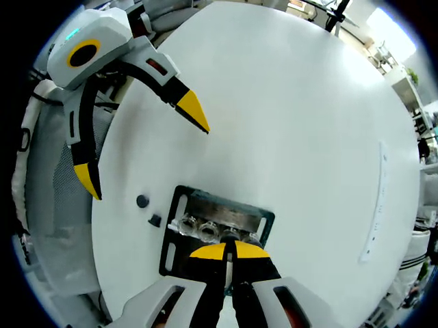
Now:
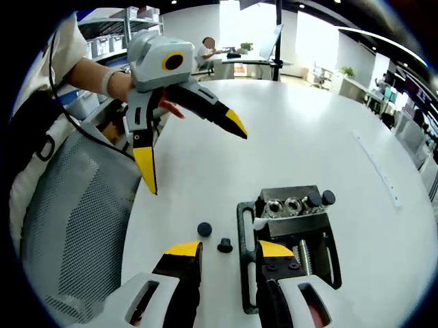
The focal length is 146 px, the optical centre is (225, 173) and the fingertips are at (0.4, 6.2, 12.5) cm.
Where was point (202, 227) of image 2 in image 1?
[141, 200]
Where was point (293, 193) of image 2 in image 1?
[224, 214]
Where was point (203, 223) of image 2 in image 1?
[142, 196]
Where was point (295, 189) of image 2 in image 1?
[231, 211]
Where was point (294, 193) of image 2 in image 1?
[226, 214]
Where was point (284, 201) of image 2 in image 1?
[200, 224]
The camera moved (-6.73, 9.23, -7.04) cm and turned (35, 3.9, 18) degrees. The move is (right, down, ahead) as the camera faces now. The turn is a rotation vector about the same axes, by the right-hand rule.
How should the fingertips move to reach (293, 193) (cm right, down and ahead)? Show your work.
Match in image 1: (224, 214)
Lens distortion: small
With the camera's turn undone = (224, 214) rotated by (-35, -3.9, -18) degrees = (249, 348)
Shift in y = 348 − 193 = 155 px
Pixels from centre = 348 − 173 = 175 px
Depth = (focal length × move down − pixels from centre × move ahead) ÷ shift = (146 × 9.23 − 175 × (-7.04)) ÷ 155 = (1347.58 − (-1232)) ÷ 155 = 2579.58 ÷ 155 = 16.6 cm
Right of the camera ≈ 8.5 cm
Down from the camera ≈ 2.4 cm
Offset = (right, down, depth) − fingertips = (8.5, 2.4, 16.6) − (0.4, 6.2, 12.5) = (8.1, -3.8, 4.1) cm
Between the fingers? no
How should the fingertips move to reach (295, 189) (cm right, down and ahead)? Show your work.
Match in image 1: (231, 211)
Lens distortion: small
With the camera's turn undone = (231, 211) rotated by (-35, -3.9, -18) degrees = (257, 337)
Shift in y = 337 − 189 = 148 px
Pixels from centre = 337 − 173 = 164 px
Depth = (focal length × move down − pixels from centre × move ahead) ÷ shift = (146 × 9.23 − 164 × (-7.04)) ÷ 148 = (1347.58 − (-1154.56)) ÷ 148 = 2502.14 ÷ 148 = 16.9 cm
Right of the camera ≈ 9.0 cm
Down from the camera ≈ 2.1 cm
Offset = (right, down, depth) − fingertips = (9.0, 2.1, 16.9) − (0.4, 6.2, 12.5) = (8.6, -4.1, 4.4) cm
Between the fingers? no
